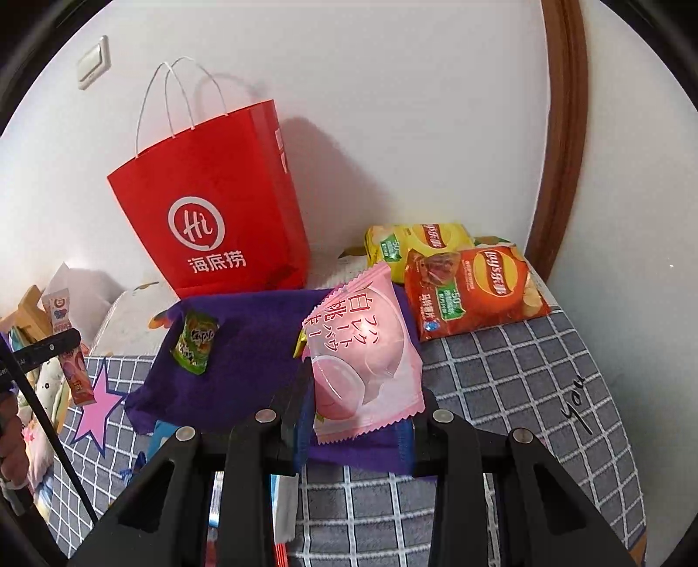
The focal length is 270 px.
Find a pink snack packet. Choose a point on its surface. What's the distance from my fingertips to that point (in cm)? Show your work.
Where the fingertips would meet: at (356, 371), depth ≈ 12.9 cm
Pink snack packet: at (367, 363), depth ≈ 9.3 cm
Ahead = object depth − fingertip depth = 9.3 − 12.9 = -3.6 cm
Right of the fingertips ≈ 0.3 cm
Down from the fingertips ≈ -1.3 cm
Distance = √(ahead² + right² + down²) = √((-3.6)² + 0.3² + (-1.3)²) = 3.8 cm
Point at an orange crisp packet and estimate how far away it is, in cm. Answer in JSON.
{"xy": [478, 288], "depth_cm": 30.4}
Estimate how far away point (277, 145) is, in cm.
29.4
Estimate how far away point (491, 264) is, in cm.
30.8
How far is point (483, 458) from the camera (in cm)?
6.1
